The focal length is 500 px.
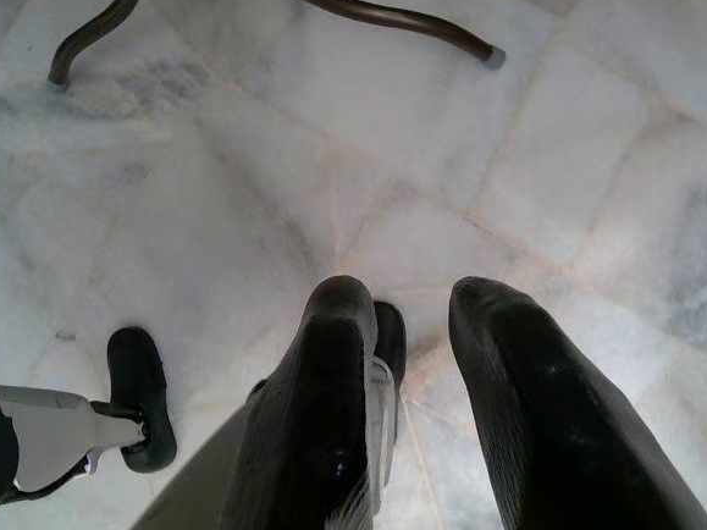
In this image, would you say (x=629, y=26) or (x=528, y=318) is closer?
(x=528, y=318)

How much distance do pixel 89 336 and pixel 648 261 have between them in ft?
2.504

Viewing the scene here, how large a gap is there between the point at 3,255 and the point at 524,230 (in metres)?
0.748

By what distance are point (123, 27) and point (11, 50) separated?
18.5 cm

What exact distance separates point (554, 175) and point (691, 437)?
0.367m

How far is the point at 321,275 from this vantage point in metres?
0.665

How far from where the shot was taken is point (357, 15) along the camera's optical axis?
0.558 meters

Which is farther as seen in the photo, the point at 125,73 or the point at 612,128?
the point at 125,73

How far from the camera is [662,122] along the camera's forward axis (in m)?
0.630

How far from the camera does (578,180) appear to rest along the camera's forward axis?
0.636 meters

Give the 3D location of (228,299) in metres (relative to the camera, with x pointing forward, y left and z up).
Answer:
(0.681, 0.171, -0.048)

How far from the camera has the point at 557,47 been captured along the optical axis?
2.138 ft

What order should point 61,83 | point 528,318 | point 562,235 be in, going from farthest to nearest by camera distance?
1. point 61,83
2. point 562,235
3. point 528,318

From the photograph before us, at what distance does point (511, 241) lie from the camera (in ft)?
2.094

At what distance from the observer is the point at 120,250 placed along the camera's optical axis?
707 mm

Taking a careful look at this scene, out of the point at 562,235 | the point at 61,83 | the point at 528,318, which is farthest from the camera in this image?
the point at 61,83

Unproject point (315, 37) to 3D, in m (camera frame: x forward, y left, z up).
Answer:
(0.690, 0.053, 0.320)

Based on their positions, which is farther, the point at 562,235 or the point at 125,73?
the point at 125,73

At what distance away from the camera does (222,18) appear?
711 millimetres

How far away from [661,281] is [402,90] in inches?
16.39

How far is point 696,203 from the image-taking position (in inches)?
24.36

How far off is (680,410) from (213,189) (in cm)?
67.4

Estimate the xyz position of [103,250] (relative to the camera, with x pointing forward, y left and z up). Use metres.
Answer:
(0.711, 0.360, 0.020)
